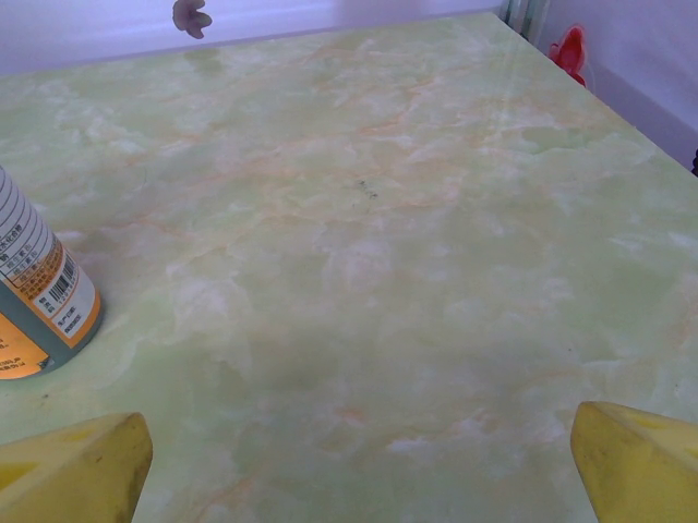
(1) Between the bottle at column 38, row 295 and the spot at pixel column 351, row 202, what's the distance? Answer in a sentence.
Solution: The straight-line distance between the bottle at column 38, row 295 and the spot at pixel column 351, row 202 is 0.148 m.
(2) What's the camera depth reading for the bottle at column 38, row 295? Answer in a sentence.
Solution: The distance between the camera and the bottle at column 38, row 295 comes out to 0.155 m.
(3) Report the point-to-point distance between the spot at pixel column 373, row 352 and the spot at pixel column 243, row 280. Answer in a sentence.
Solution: As the crow flies, the spot at pixel column 373, row 352 to the spot at pixel column 243, row 280 is 0.071 m.
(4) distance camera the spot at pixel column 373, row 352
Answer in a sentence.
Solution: The spot at pixel column 373, row 352 sits 0.175 m from the camera.
